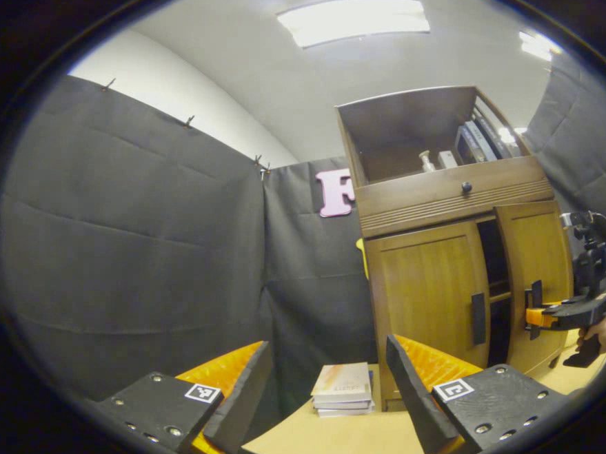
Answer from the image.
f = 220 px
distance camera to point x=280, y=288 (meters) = 1.173
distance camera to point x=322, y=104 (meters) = 2.145
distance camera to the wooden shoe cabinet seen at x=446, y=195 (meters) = 0.476
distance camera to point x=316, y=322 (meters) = 1.080
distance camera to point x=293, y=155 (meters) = 3.082
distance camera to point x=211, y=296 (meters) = 0.830
